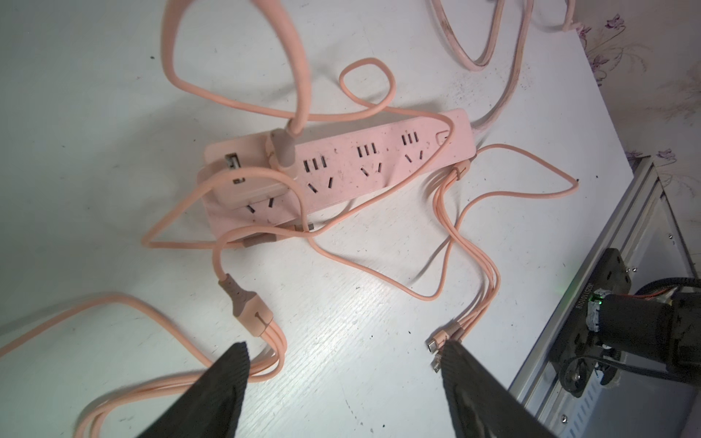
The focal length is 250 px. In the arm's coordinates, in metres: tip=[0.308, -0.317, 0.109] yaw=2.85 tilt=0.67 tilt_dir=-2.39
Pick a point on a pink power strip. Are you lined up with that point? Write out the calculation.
Pink power strip: at (349, 165)
Where the gripper would land if lowered straight down: (298, 300)
Offset right in the picture ≈ 0.030 m
Offset up in the picture ≈ 0.094 m
Picture right, in the arm's axes = (cos(yaw), sin(yaw)) = (cos(2.85), sin(2.85)) = (-0.958, 0.287)
Picture up, in the arm's axes = (-sin(yaw), cos(yaw)) = (-0.287, -0.958)
Move = offset right × picture right + offset up × picture up = 0.030 × (-0.958, 0.287) + 0.094 × (-0.287, -0.958) = (-0.056, -0.081) m
New position = tip + move = (0.308, -0.317) + (-0.056, -0.081) = (0.252, -0.398) m
Distance to move = √((-0.056)² + (-0.081)²) = 0.098 m
Lined up (within 0.02 m)? 0.098 ≥ 0.02, so no
